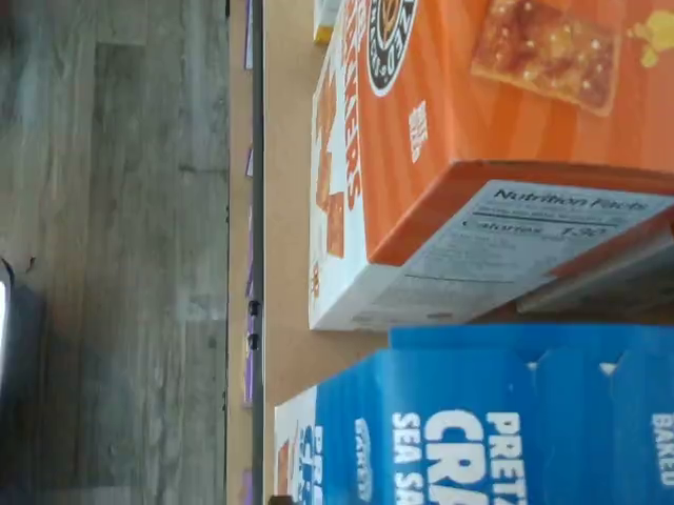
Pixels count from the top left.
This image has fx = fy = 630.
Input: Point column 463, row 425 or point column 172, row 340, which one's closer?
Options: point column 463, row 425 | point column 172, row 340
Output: point column 463, row 425
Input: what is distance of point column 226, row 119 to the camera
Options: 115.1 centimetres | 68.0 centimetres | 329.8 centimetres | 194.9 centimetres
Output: 115.1 centimetres
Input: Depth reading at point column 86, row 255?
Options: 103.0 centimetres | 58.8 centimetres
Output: 103.0 centimetres
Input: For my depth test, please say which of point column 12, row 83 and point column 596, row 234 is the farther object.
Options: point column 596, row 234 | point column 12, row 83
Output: point column 12, row 83
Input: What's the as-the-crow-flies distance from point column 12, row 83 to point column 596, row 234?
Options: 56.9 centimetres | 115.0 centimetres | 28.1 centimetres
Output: 115.0 centimetres
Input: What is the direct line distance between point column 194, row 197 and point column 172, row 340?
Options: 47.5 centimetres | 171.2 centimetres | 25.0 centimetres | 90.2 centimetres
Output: 25.0 centimetres
